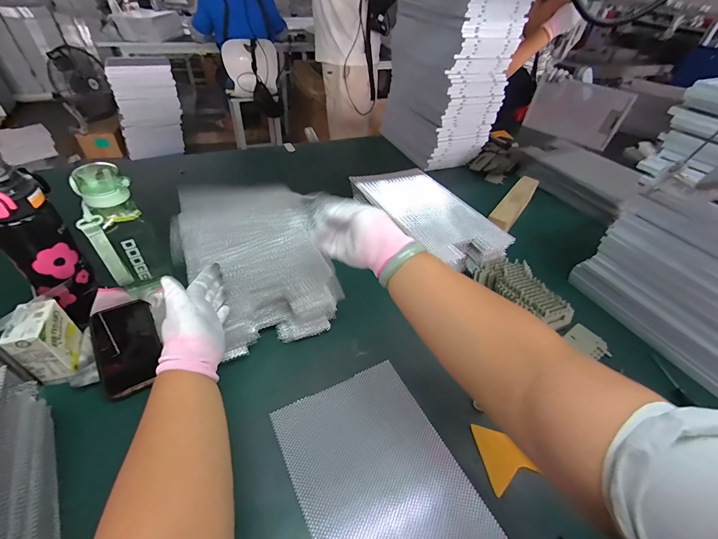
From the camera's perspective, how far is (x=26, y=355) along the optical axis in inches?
16.51

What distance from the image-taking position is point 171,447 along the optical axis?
27.8 centimetres

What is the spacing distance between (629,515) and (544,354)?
0.124 metres

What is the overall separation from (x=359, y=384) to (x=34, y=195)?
51.0 cm

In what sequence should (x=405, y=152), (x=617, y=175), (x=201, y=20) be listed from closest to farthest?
1. (x=617, y=175)
2. (x=405, y=152)
3. (x=201, y=20)

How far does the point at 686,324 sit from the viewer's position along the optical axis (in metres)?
0.549

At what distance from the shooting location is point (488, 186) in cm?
104.8

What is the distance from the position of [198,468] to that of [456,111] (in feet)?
3.329

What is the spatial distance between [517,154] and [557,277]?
49.8 cm

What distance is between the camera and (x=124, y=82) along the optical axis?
1.904 metres

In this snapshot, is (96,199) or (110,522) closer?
(110,522)

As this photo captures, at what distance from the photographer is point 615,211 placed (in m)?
0.857

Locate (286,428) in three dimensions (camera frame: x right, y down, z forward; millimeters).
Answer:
(-99, 218, 448)

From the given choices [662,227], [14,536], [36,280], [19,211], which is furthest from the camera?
[662,227]

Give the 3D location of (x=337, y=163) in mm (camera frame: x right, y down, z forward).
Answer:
(-73, -355, 1091)

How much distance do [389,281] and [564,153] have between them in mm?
885

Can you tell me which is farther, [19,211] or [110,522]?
[19,211]

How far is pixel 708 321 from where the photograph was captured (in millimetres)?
525

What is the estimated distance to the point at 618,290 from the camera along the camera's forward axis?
2.045ft

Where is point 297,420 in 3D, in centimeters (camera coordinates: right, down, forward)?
(-8.7, 21.2, 45.7)

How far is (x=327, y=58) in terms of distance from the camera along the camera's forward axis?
159.7cm

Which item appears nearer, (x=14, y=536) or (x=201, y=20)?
(x=14, y=536)

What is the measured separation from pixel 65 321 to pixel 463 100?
1031 mm
